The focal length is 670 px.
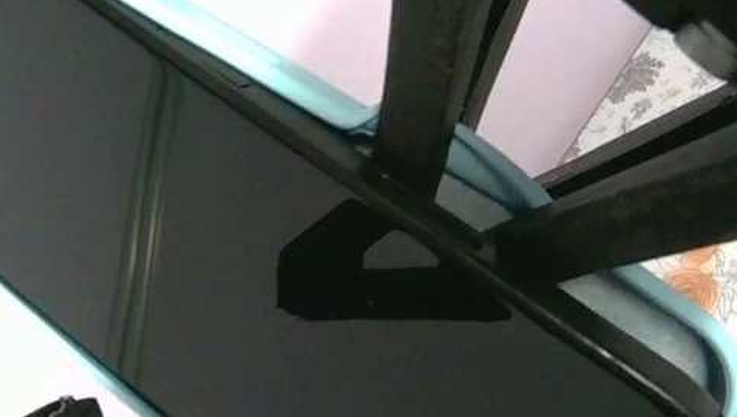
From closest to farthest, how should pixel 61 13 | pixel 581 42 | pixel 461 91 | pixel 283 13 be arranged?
pixel 461 91 < pixel 61 13 < pixel 283 13 < pixel 581 42

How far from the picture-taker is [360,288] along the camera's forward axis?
0.328 feet

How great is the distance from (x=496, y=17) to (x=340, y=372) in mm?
60

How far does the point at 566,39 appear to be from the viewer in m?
0.542

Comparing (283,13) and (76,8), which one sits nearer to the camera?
(76,8)

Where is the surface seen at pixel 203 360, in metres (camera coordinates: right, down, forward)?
(-0.029, 0.027, 0.121)

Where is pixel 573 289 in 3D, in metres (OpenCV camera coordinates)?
(0.028, 0.011, 0.090)

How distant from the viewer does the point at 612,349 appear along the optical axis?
85 mm

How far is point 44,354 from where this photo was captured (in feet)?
1.244

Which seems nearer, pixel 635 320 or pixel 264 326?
pixel 635 320

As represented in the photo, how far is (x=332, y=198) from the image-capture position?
0.097 metres

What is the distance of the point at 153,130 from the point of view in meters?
0.109

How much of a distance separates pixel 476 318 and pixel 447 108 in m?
0.029

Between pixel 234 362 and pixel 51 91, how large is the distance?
0.184ft

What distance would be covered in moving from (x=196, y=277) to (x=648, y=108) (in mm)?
506

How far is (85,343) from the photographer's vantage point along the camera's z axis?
0.135 m

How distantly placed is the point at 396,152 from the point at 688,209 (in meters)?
0.038

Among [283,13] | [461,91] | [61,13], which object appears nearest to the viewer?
[461,91]

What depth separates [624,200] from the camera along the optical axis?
7.6 centimetres

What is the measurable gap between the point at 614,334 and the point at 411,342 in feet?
0.094

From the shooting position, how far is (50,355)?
0.381 meters

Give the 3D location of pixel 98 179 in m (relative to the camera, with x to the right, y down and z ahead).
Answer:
(-0.047, -0.005, 0.119)
